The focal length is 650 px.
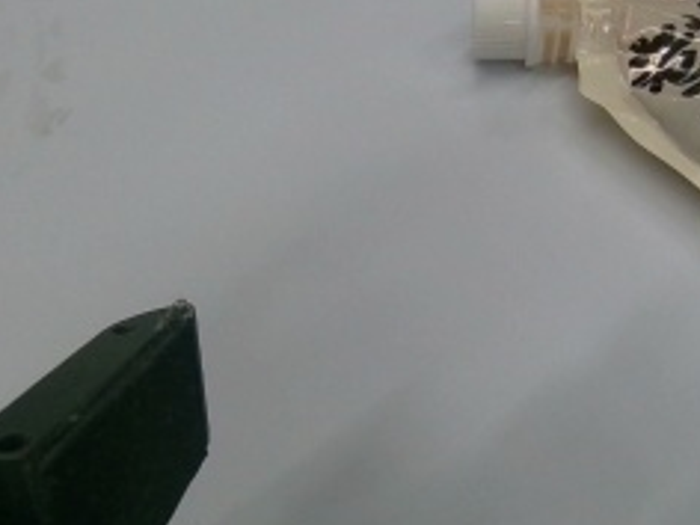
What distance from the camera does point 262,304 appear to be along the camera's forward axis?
153 mm

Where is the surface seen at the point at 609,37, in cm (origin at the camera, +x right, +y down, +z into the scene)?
(6.7, -5.8, 16.2)

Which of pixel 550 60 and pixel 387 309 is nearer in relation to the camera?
pixel 387 309

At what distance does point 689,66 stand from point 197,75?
0.453ft

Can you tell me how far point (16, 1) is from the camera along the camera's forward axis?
243mm

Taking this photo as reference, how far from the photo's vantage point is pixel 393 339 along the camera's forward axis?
0.14 m

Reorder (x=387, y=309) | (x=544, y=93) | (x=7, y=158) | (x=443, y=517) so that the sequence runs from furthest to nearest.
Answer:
(x=7, y=158) > (x=544, y=93) > (x=387, y=309) > (x=443, y=517)

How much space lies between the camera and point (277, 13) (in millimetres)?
210

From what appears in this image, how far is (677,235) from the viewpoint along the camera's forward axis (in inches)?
5.40

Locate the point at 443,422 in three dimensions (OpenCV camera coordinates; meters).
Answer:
(0.019, 0.032, 0.128)

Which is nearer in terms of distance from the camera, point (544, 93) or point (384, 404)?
point (384, 404)

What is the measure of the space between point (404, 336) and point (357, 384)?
0.01 meters

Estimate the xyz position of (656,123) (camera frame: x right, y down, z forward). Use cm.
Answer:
(7.3, -3.3, 14.8)

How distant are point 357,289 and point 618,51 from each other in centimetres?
9.0

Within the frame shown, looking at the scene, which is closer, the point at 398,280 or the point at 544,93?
the point at 398,280

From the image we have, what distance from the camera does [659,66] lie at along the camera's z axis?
15.5cm

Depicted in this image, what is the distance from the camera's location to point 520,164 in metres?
0.16

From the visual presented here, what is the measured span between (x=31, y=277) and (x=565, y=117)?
14.2 cm

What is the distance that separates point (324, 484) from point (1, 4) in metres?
0.21

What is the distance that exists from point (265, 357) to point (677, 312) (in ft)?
0.29

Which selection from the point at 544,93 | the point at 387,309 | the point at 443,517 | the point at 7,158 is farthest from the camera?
the point at 7,158

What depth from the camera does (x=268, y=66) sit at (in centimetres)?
19.7

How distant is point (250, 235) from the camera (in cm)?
16.4
